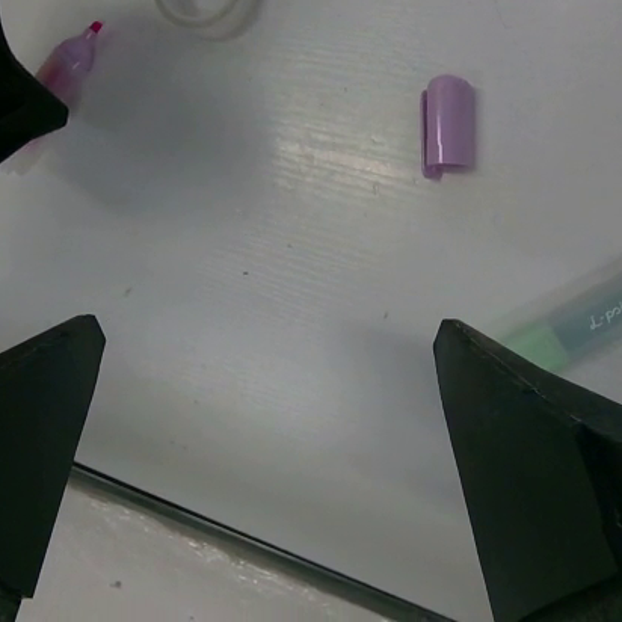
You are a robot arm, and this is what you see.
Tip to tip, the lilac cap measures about 4.0 cm.
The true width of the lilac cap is 2.4 cm.
